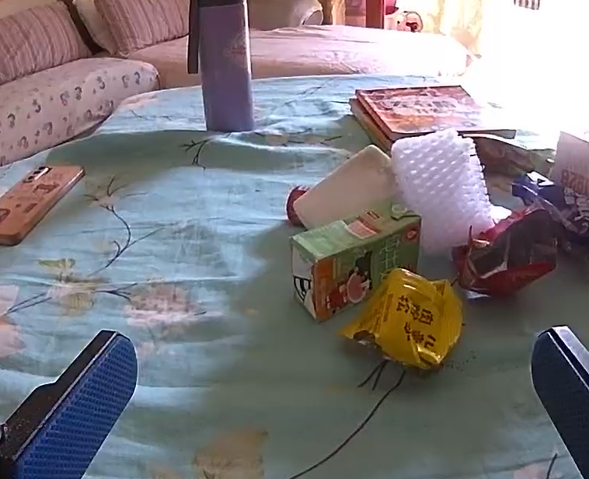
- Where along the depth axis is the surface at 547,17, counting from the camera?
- ~297.1 centimeters
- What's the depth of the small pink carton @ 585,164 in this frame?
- ~33.1 centimeters
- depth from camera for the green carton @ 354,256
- ~29.0 centimeters
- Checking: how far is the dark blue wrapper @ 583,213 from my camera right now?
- ~30.2 centimeters
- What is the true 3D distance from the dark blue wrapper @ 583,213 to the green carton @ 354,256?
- ~17.5 centimeters
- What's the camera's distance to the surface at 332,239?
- ~29.3 centimeters
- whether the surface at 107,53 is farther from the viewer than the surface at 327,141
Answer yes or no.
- Yes
